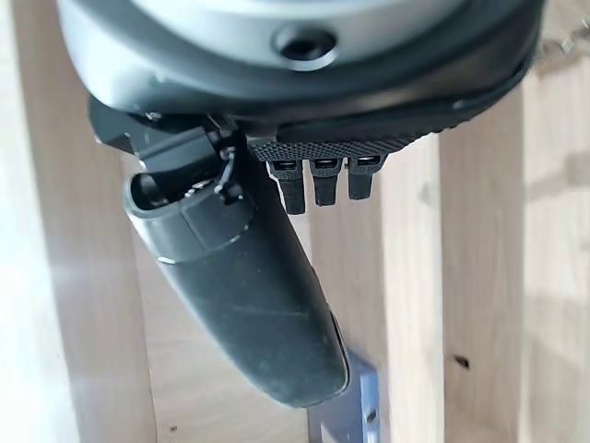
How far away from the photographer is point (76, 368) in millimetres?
140

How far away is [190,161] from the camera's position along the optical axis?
0.206 ft

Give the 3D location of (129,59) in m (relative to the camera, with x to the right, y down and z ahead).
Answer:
(-0.029, -0.030, 0.049)

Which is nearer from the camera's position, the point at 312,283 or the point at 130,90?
the point at 130,90

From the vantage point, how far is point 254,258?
0.226 feet

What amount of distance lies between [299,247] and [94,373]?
15.6cm

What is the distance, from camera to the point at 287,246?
0.076m

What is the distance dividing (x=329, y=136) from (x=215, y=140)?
0.089 ft

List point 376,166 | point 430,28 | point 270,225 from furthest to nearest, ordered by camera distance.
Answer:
point 376,166
point 270,225
point 430,28

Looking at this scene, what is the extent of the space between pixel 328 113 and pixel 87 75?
1.87 inches

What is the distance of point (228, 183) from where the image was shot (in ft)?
0.202

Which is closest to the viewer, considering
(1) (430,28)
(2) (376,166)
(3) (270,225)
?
(1) (430,28)

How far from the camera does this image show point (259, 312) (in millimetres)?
74

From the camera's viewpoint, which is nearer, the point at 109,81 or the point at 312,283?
the point at 109,81

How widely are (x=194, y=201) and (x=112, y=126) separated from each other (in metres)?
0.025

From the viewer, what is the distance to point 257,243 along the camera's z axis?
68 millimetres

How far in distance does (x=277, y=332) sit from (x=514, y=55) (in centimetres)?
8.0

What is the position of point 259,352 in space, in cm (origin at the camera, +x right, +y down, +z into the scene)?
(-1.0, 3.4, 7.9)

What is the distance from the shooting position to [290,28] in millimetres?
45

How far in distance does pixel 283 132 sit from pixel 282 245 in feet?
0.093

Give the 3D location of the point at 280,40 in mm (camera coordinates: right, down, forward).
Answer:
(-2, -32, 47)

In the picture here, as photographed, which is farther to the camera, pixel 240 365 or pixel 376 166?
pixel 376 166

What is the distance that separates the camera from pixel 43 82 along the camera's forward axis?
18.4 cm
